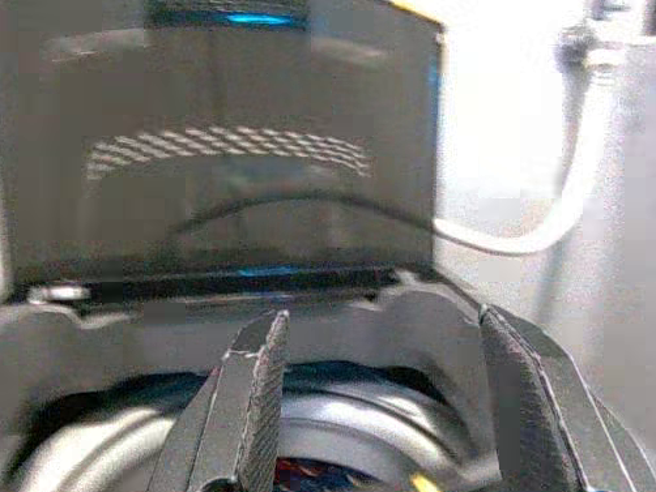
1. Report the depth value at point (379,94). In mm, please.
529 millimetres
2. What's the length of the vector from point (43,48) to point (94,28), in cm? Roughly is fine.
5 centimetres
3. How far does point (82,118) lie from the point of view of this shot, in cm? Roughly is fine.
47 centimetres
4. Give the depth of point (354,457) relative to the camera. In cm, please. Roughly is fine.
57 centimetres
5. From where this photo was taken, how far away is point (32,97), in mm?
450 millimetres
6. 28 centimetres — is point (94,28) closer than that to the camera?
Nope
